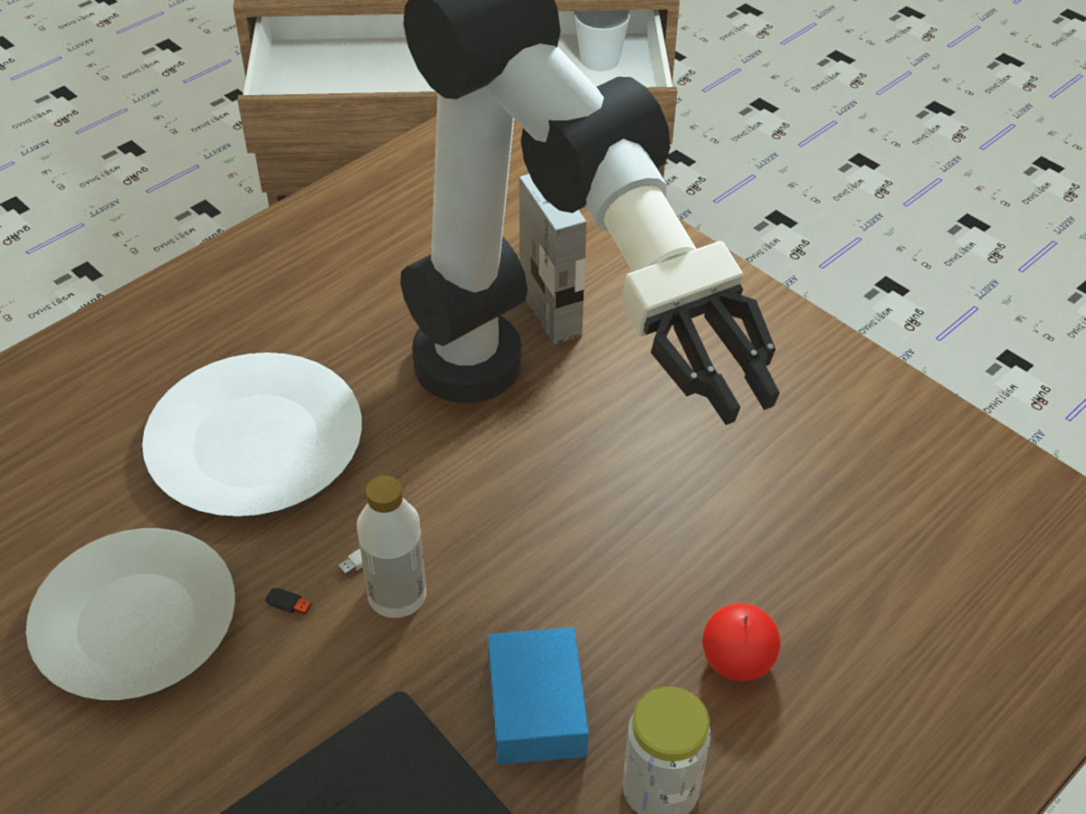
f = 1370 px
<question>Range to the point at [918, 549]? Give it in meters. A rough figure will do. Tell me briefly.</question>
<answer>1.3 metres.</answer>
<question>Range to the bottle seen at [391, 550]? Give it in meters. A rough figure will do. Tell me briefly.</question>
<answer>1.2 metres.</answer>
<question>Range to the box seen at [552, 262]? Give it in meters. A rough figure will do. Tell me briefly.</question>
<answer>1.4 metres.</answer>
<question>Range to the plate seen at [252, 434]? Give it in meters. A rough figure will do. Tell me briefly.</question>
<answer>1.4 metres.</answer>
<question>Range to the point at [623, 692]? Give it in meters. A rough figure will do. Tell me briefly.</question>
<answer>1.2 metres.</answer>
